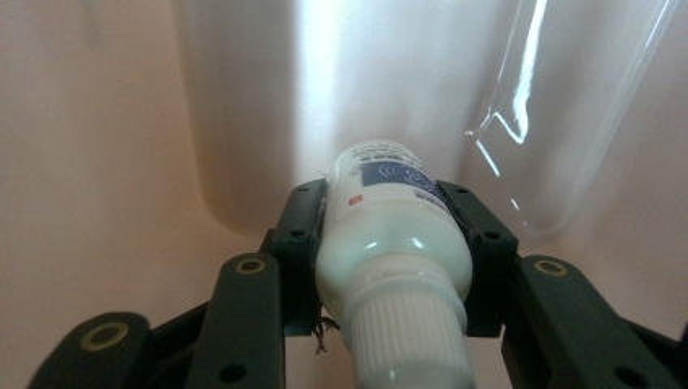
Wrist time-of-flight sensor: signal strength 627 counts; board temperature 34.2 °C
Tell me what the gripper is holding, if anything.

The gripper is holding a white bottle with a ribbed cap.

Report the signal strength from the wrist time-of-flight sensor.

627 counts

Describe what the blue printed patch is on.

The blue printed patch is on the label of the white bottle.

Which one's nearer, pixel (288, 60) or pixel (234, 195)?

Pixel (288, 60)

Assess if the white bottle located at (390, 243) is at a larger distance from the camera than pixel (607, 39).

No

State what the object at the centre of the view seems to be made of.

It seems to be made of plastic.

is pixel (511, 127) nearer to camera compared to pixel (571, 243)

Yes

